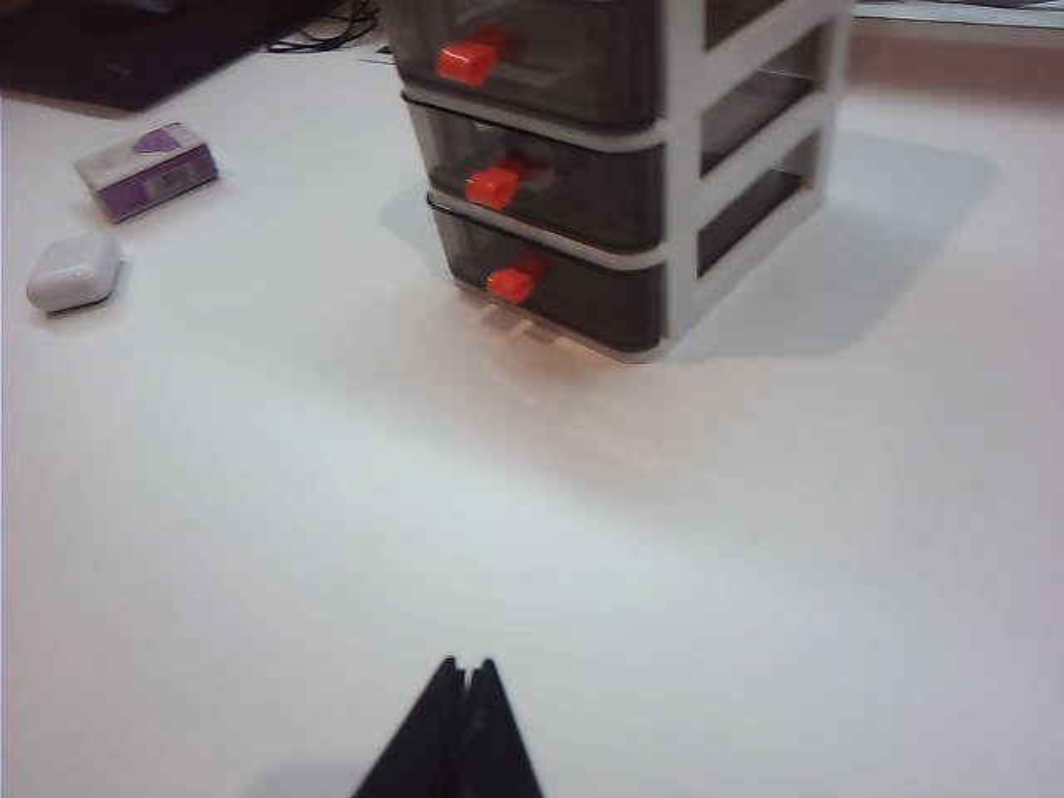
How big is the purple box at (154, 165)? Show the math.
Physical size ≈ 7.5 cm
Endpoints: (94, 192), (205, 143)
Apparent size = √((205 − 94)² + (192 − 143)²) = 121 px
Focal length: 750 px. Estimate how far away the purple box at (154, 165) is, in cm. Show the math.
Depth = focal length × physical size ÷ apparent size = 750 × 7.5 ÷ 121 = 46.5 cm
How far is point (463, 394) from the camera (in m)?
0.329
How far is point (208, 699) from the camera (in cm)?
24.3
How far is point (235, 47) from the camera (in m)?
0.691
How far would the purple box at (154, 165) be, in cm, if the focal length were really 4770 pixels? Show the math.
Depth = focal length × physical size ÷ apparent size = 4770 × 7.5 ÷ 121 = 295.7 cm
